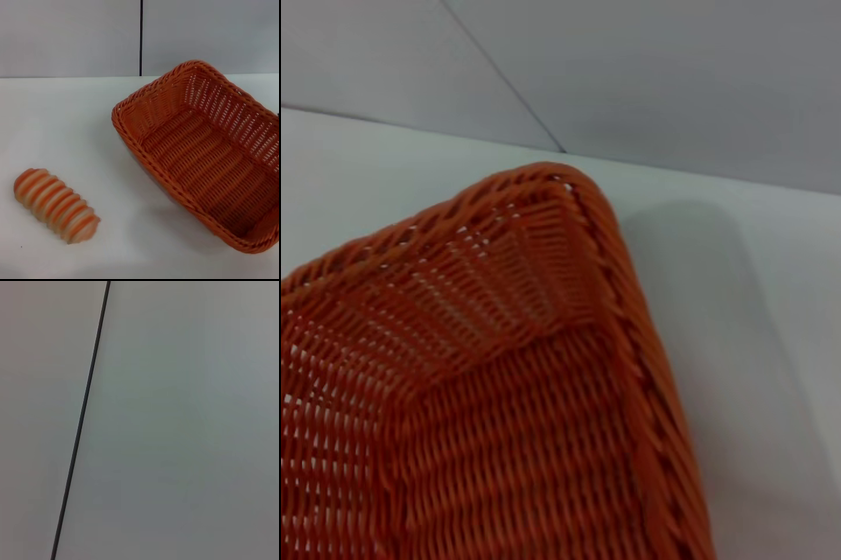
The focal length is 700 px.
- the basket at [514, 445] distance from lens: 36 cm
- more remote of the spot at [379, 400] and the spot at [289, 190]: the spot at [289, 190]
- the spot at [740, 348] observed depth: 33 cm
